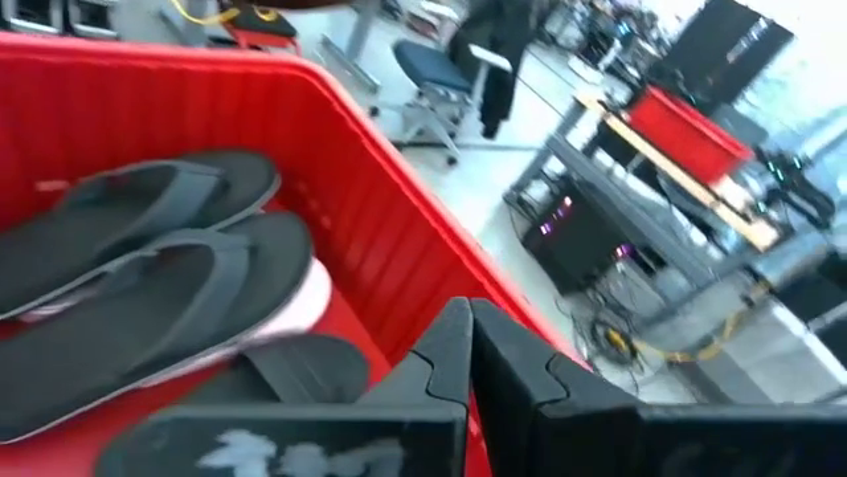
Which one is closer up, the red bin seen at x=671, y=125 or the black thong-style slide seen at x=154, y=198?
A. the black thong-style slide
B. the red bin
A
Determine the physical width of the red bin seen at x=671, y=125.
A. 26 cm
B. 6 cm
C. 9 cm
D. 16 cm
A
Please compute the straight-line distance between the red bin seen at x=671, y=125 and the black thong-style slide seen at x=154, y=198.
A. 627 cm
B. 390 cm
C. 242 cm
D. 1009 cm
C
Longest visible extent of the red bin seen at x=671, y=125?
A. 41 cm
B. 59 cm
B
